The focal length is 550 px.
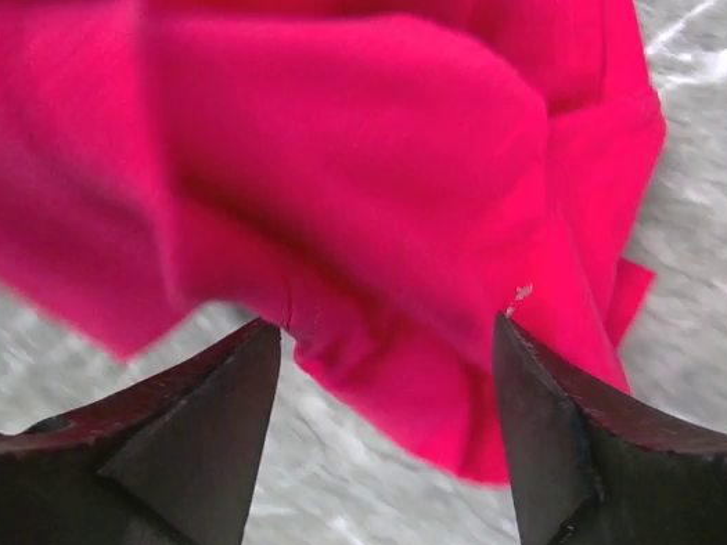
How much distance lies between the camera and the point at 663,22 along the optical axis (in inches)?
9.27

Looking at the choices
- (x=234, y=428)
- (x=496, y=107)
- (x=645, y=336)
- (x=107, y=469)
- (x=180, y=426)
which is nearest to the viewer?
(x=107, y=469)

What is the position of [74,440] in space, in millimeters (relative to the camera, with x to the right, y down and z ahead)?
(-35, 21, 69)

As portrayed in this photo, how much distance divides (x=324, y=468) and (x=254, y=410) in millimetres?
191

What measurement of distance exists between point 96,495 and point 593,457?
0.060 metres

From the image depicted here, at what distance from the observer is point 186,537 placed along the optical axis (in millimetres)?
90

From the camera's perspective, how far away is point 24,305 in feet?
1.147

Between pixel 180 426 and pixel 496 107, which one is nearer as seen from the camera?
pixel 180 426

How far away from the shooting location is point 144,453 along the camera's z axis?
0.076m

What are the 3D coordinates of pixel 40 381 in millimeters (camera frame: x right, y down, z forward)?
(-199, 67, 351)

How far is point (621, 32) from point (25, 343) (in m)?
0.377

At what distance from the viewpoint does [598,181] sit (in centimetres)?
22.2

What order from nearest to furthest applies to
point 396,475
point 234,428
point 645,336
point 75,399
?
point 234,428, point 645,336, point 396,475, point 75,399

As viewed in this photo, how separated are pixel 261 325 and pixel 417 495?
7.56 inches

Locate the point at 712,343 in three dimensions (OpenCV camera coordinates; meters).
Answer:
(0.163, 0.033, 0.242)

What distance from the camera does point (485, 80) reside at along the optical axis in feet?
0.525

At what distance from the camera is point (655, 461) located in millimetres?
51

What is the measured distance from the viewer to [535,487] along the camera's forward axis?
0.319ft

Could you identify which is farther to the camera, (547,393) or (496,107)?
(496,107)

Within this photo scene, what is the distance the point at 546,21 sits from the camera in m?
0.220

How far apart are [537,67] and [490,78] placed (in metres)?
0.078

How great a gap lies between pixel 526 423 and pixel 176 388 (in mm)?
65
